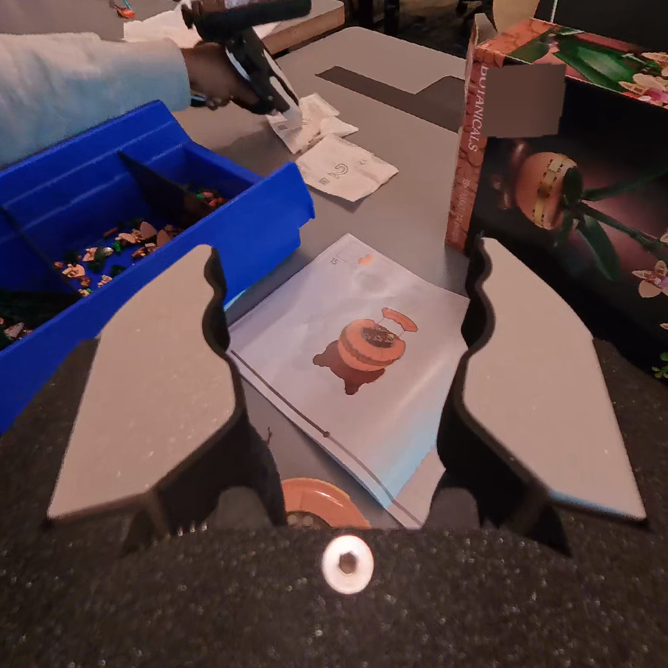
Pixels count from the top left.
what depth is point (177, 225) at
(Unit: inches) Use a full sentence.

Relative to the camera, point (177, 225) sits at a depth of 17.6 inches.

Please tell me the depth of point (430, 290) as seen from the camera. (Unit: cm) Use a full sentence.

Relative to the camera, point (430, 290) sits at a depth of 38.0 centimetres.

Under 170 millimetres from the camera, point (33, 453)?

yes

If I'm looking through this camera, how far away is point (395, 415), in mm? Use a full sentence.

From the lens, point (395, 415) is about 318 millimetres away.

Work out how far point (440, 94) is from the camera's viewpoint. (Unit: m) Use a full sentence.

The range from the camera to point (440, 94) is 0.574 metres.

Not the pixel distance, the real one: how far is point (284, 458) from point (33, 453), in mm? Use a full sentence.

The distance of point (284, 458) from point (33, 453) is about 255 millimetres.

